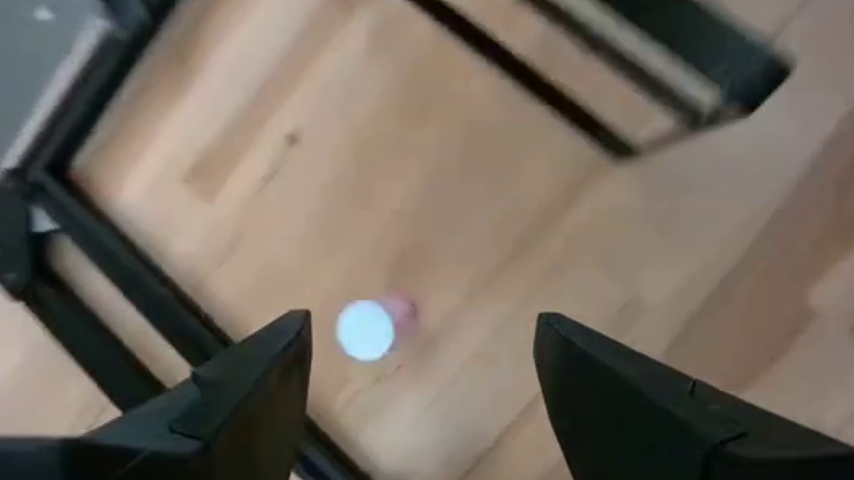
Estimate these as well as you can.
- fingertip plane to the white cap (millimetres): 116
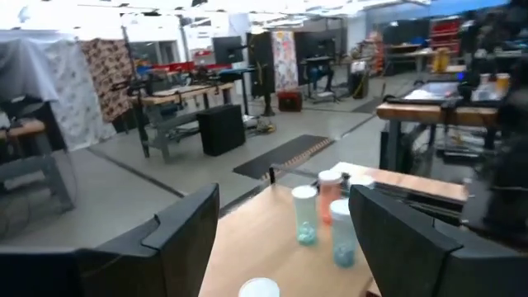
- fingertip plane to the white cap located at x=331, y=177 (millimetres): 178
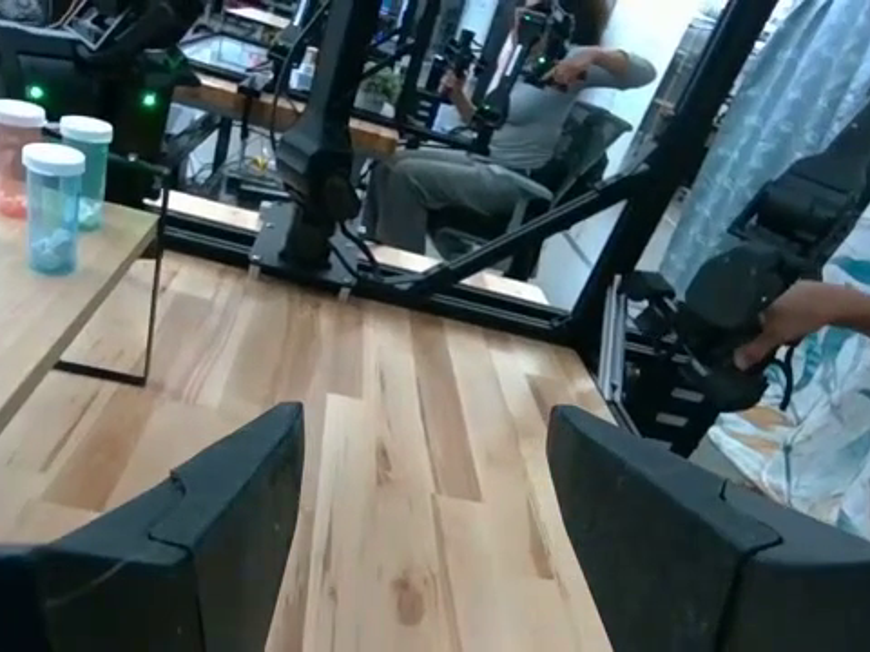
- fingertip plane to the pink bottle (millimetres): 237
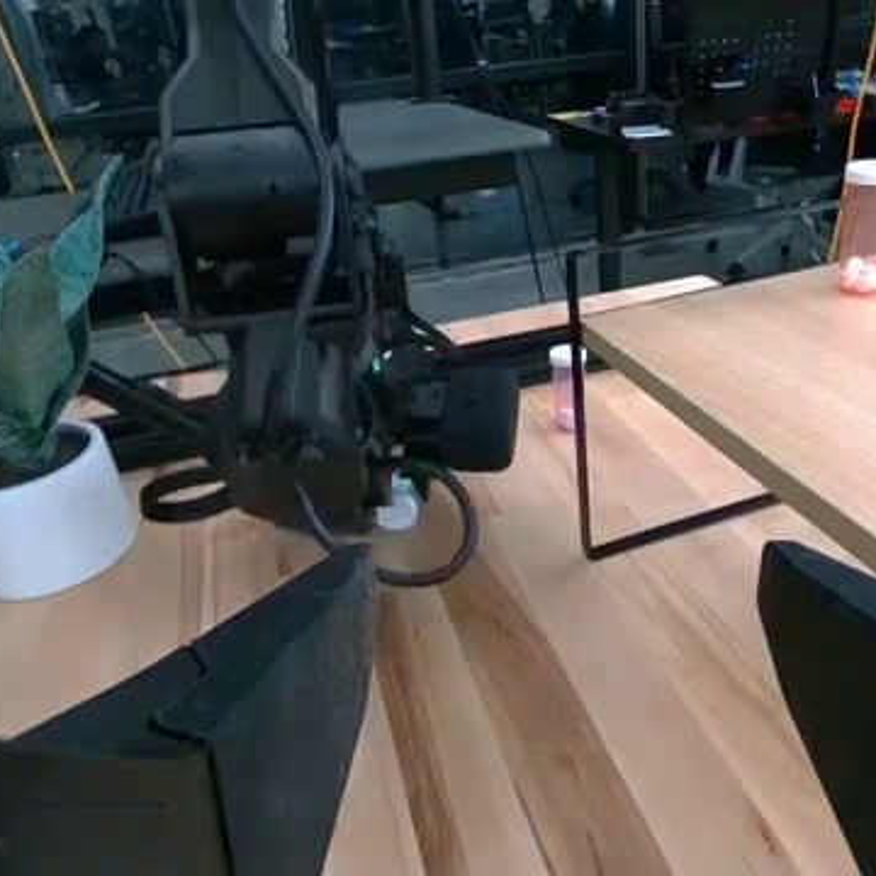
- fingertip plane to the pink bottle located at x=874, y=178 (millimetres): 296
